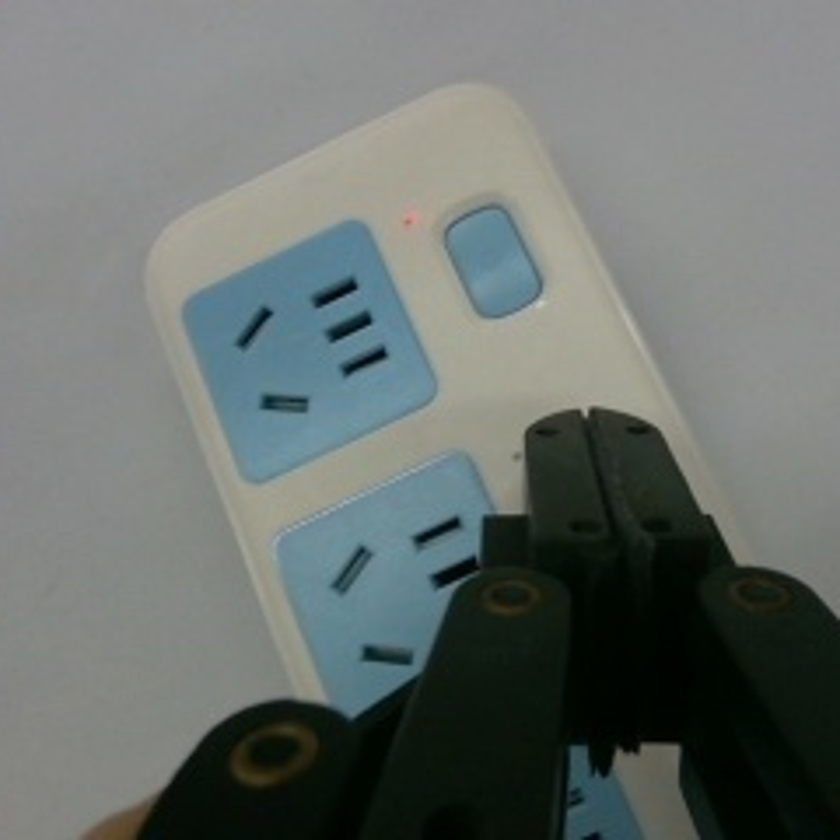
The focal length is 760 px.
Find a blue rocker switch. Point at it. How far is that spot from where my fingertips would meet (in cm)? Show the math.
Where the fingertips would meet: at (589, 471), depth ≈ 11.4 cm
Blue rocker switch: at (498, 260), depth ≈ 12.1 cm
Ahead = object depth - fingertip depth = 12.1 - 11.4 = 0.7 cm
Right of the fingertips ≈ -1.4 cm
Down from the fingertips ≈ -3.3 cm
Distance = √(ahead² + right² + down²) = √(0.7² + (-1.4)² + (-3.3)²) = 3.7 cm
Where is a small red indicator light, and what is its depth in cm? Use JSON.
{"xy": [407, 218], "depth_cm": 12.4}
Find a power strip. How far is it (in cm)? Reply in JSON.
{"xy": [397, 456], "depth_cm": 11.7}
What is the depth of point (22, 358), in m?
0.160
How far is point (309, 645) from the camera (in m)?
0.114
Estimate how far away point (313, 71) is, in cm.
16.4
